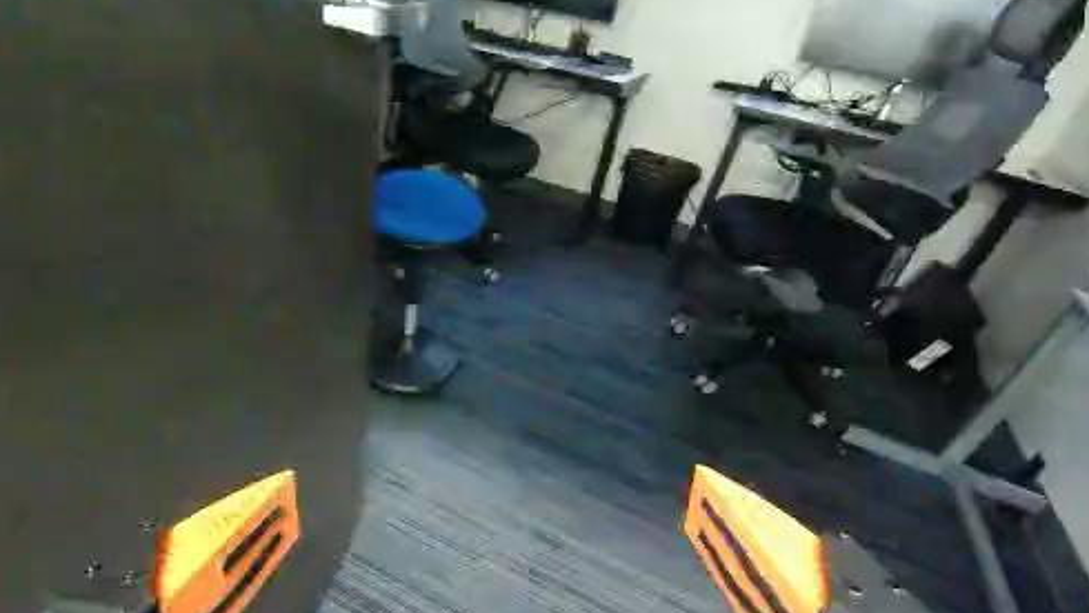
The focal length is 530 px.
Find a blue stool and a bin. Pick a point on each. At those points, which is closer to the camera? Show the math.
Blue stool: at (427, 209), depth ≈ 128.2 cm
Bin: at (652, 194), depth ≈ 268.0 cm
Depths: 128.2 < 268.0
Answer: blue stool
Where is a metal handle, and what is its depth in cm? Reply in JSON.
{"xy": [376, 16], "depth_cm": 51.8}
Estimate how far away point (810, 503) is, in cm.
147.0
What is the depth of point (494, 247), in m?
2.475
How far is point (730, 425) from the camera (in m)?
1.695
